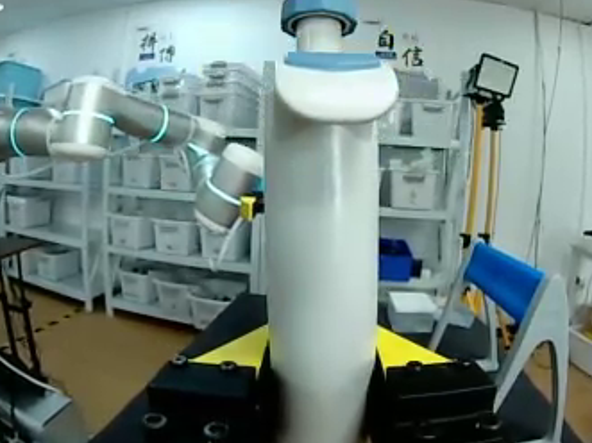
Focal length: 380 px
Query: Depth reading at the spot at <430, 106>? Measure in m. Digits only.
Result: 2.04
Query: What is the depth value of the spot at <492, 25>? Measure in m. Digits only.
Result: 2.38
Query: does the spot at <510, 304> exceed 0.2m in distance from the camera
Result: yes
Query: In this picture, how far from the camera is the spot at <455, 259>? Measure in m. Digits only.
Result: 2.10
Query: I want to know how far the spot at <206, 270> is from the camera. Measure in m. Digits only.
Result: 2.73
Query: How far do you reckon the spot at <580, 43> is from the spot at <455, 259>? Measure in m. Digits only.
Result: 2.25
Query: Out of the spot at <451, 354> and the spot at <580, 43>, which one is the farther away?
Result: spot at <580, 43>
